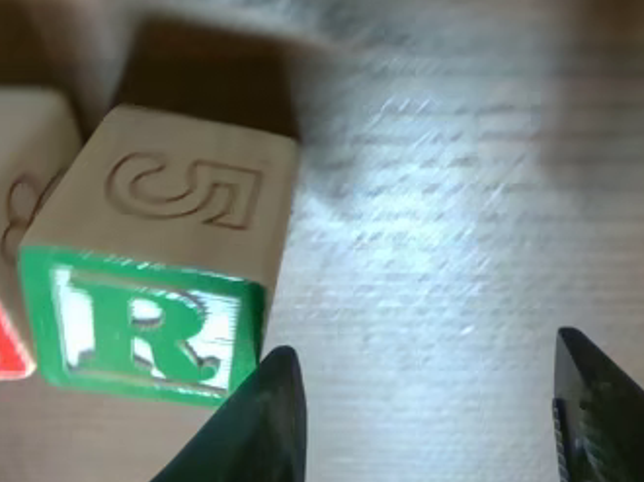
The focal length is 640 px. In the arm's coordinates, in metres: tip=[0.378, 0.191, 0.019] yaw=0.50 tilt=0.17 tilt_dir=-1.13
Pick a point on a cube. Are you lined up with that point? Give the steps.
Cube: at (153, 244)
Where the gripper would land: (411, 261)
Error right in the image: about -0.032 m
Error up in the image: about 0.029 m
Image right, in the arm's axes = (cos(yaw), sin(yaw)) = (cos(0.50), sin(0.50)) = (0.878, 0.479)
Image up, in the arm's axes = (-sin(yaw), cos(yaw)) = (-0.479, 0.878)
Move = error right * image right + error up * image up = -0.032 * (0.878, 0.479) + 0.029 * (-0.479, 0.878) = (-0.042, 0.010) m
New position = tip + move = (0.378, 0.191) + (-0.042, 0.010) = (0.336, 0.201) m
Length of the move = sqrt((-0.042)^2 + 0.010^2) = 0.043 m
Lined up (within 0.02 m)? 0.043 >= 0.02, so no
